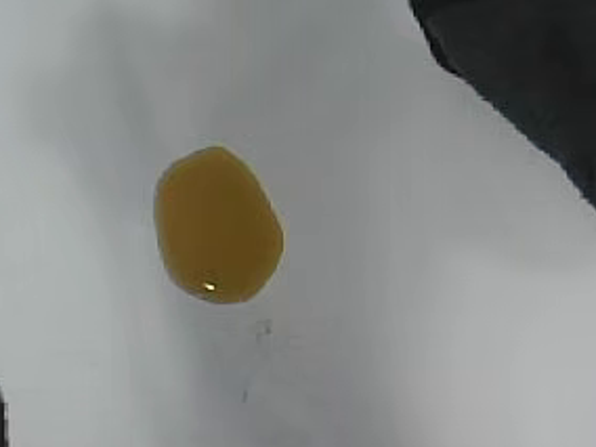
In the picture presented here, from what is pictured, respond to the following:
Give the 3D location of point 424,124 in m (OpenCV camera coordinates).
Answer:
(0.032, -0.025, 0.270)

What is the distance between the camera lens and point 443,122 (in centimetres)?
26.7

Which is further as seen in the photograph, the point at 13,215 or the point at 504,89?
the point at 13,215

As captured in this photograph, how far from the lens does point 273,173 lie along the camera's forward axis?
0.289m

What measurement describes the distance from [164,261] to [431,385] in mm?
82

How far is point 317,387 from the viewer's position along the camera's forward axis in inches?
11.39

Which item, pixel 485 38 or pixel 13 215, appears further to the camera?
pixel 13 215

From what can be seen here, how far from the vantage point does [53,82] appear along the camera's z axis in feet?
1.043

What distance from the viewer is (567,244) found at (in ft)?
0.842

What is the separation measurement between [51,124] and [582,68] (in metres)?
0.158

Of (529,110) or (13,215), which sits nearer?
(529,110)

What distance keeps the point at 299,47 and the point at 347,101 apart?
20 mm

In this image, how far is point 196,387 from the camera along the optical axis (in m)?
0.305

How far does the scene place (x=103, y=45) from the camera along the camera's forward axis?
1.014 feet

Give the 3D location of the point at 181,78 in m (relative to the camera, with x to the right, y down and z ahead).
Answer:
(-0.032, -0.040, 0.299)

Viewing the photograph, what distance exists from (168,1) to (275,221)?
0.069m

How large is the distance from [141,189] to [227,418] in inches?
2.71

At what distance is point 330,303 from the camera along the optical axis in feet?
0.937

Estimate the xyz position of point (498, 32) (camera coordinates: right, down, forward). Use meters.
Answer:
(0.047, -0.045, 0.248)

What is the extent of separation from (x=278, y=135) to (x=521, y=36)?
0.073m

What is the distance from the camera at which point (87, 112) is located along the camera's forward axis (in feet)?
1.029
